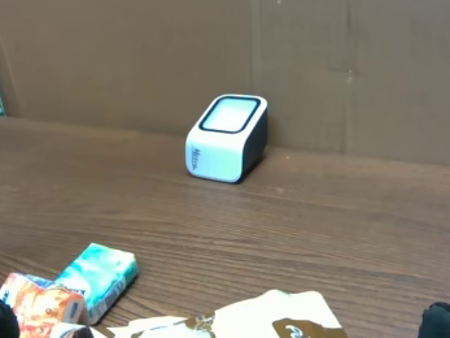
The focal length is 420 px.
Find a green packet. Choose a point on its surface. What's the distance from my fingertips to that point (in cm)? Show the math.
Where the fingertips would meet: pixel (219, 322), depth ≈ 9.5 cm
Green packet: pixel (101, 272), depth ≈ 37.7 cm
Forward = object depth - fingertip depth = 37.7 - 9.5 = 28.2 cm
Right of the fingertips ≈ -10.6 cm
Down from the fingertips ≈ 5.9 cm
Straight-line distance = sqrt(forward^2 + right^2 + down^2) = sqrt(28.2^2 + (-10.6)^2 + 5.9^2) = 30.7 cm
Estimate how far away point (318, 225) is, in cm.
46.6
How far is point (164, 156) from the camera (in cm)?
68.6
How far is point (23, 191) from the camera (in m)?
0.60
